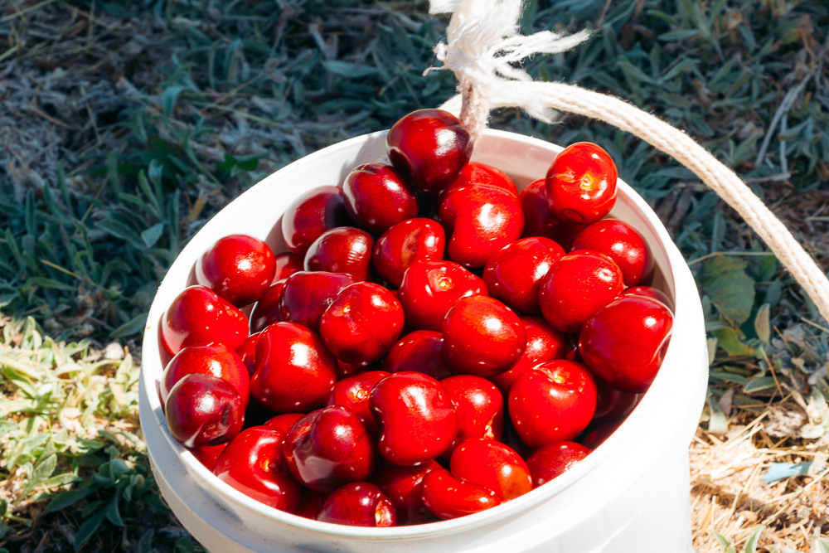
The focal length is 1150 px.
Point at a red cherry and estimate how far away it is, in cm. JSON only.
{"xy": [627, 345], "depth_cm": 28.0}
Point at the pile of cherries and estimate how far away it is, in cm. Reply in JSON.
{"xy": [416, 337], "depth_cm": 30.3}
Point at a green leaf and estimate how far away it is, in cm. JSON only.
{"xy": [729, 287], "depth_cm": 43.9}
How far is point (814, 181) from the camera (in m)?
0.496
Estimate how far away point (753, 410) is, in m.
0.421
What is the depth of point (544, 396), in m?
0.280
